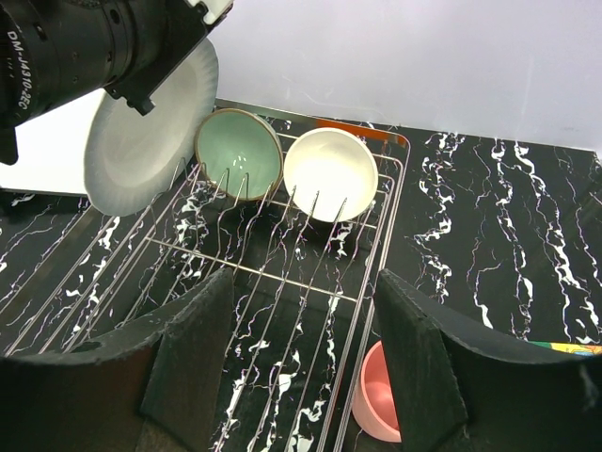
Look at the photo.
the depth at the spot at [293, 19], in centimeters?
53 centimeters
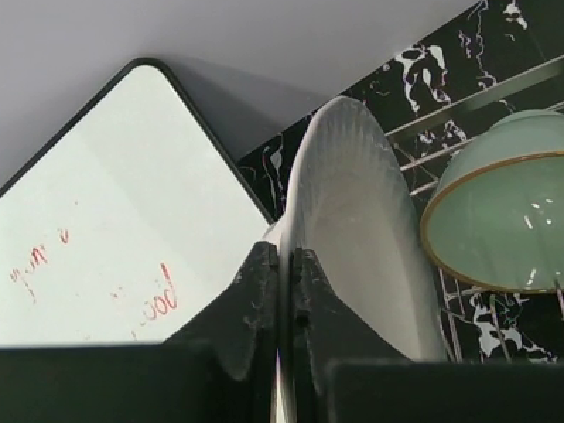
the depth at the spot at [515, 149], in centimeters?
24 centimeters
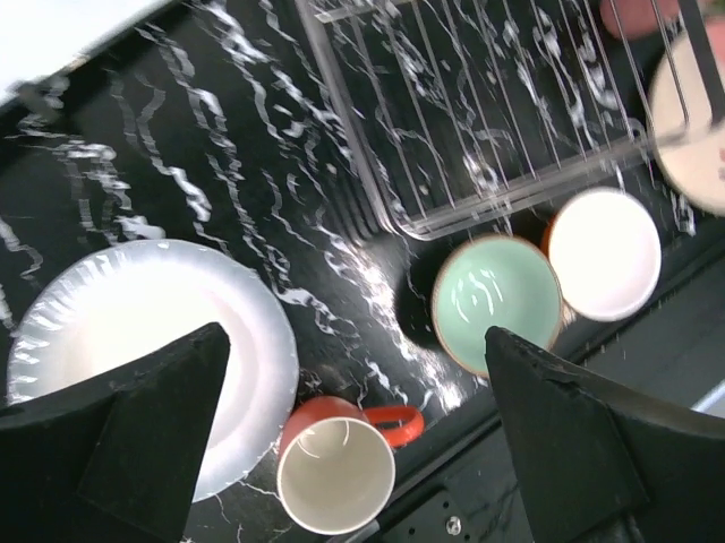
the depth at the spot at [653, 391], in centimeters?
47 centimeters
